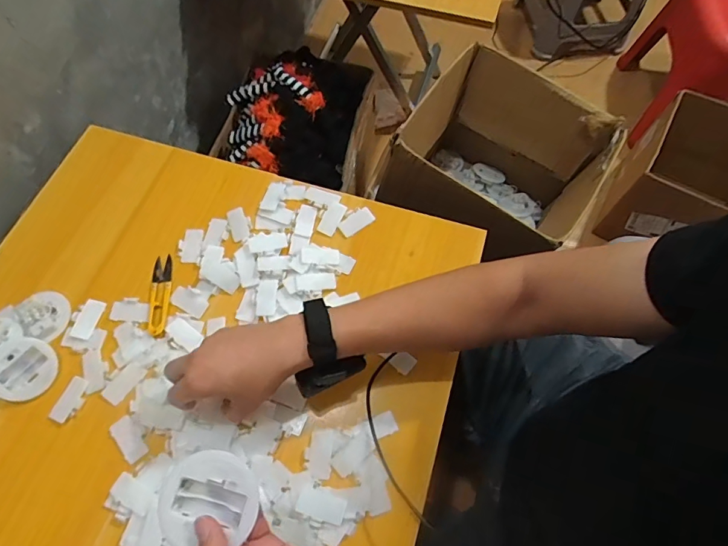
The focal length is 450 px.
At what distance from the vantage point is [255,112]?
87.8cm

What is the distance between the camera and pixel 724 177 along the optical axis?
1086mm

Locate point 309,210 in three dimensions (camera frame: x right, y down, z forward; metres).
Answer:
(-0.073, -0.083, 0.592)

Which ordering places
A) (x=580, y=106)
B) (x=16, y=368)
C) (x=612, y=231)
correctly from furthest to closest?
(x=612, y=231) → (x=580, y=106) → (x=16, y=368)

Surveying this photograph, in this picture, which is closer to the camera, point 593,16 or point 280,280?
point 280,280

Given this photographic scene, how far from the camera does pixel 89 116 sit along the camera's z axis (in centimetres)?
70.9

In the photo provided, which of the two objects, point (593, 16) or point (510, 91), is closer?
point (510, 91)

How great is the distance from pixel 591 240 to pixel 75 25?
115.7 cm

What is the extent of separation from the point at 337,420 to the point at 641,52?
56.31 inches

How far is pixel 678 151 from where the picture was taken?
1.085 m

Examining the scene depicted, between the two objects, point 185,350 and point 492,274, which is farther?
point 185,350

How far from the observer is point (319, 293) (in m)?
0.539

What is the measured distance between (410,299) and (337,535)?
0.241 meters

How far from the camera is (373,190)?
95.7cm

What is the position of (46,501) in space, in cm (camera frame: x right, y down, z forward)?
(-32.2, 23.1, 45.3)

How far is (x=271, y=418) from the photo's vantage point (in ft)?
1.578

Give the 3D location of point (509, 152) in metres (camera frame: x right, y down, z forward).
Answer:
(0.280, -0.231, 0.856)

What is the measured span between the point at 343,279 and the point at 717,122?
1.041 m

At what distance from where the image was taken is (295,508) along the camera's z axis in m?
0.438

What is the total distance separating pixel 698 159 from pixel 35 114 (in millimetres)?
1353

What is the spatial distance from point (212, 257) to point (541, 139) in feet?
1.996

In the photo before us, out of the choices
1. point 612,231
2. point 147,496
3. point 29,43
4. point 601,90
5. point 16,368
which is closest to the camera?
point 147,496

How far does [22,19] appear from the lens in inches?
22.72
